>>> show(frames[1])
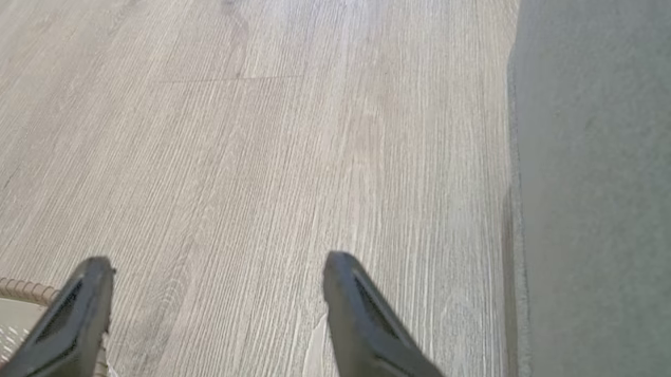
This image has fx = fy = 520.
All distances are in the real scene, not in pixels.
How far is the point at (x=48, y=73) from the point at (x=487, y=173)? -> 0.566 m
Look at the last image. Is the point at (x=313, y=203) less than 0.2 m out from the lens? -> No.
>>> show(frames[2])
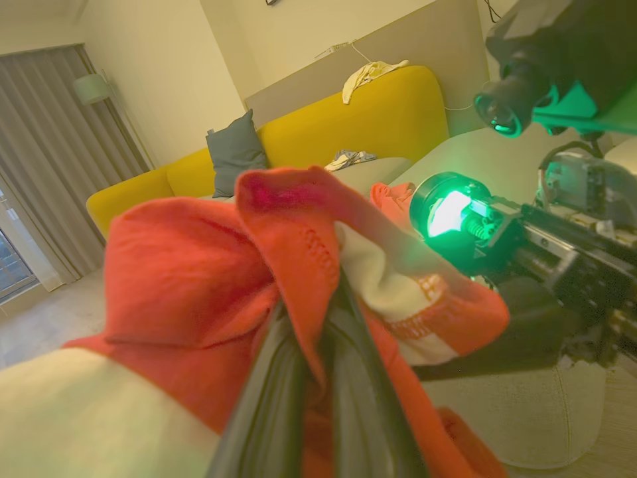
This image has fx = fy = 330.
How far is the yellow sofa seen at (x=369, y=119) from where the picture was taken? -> Its depth is about 1.427 m.
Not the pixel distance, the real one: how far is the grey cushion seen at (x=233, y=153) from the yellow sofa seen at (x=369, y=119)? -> It's about 0.914 m.
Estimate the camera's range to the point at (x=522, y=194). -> 0.566 m or so.
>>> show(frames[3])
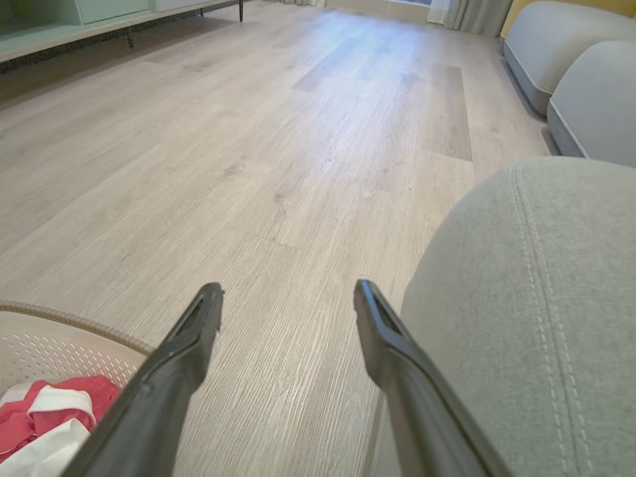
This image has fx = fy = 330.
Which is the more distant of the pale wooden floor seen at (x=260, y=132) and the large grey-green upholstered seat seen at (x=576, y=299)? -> The pale wooden floor is deeper.
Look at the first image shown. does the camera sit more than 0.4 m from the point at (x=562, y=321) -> No.
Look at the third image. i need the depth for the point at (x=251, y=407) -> Somewhere near 0.442 m.
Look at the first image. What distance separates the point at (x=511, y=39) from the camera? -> Maybe 0.598 m.
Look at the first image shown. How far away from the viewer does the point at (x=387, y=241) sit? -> I'd say 0.456 m.
